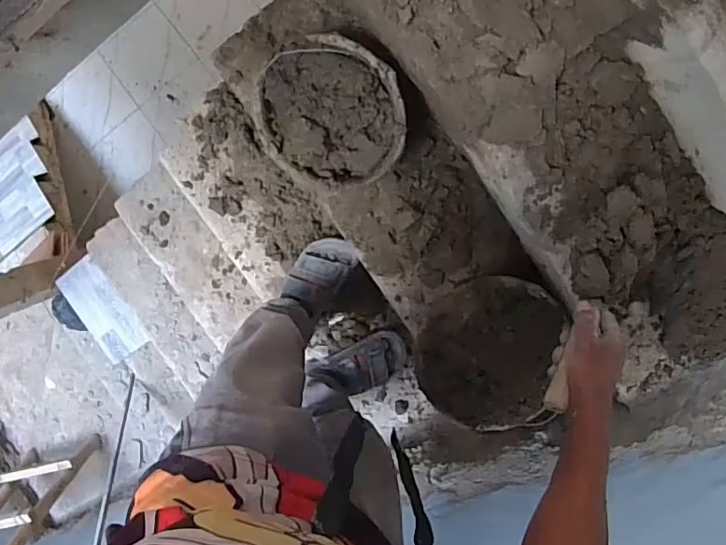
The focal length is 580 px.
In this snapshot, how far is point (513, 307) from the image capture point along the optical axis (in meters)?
0.856

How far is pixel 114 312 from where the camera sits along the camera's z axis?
201.7cm

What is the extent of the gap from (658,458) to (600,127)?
0.460 metres

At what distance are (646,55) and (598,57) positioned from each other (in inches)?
2.88

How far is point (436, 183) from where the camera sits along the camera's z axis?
1.004 m

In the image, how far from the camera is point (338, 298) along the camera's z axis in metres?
1.319

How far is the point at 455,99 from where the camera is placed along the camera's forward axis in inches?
29.68

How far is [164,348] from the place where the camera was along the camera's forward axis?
6.079 feet

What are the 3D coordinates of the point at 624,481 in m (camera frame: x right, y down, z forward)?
(0.343, 0.268, 0.652)

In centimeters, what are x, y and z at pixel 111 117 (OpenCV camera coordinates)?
(-155.2, -96.5, 326.2)

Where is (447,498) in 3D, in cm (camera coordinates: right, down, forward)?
(15.7, 39.2, 94.6)

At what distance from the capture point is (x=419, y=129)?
37.92 inches

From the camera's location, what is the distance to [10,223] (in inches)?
96.61

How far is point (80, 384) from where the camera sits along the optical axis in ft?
7.735
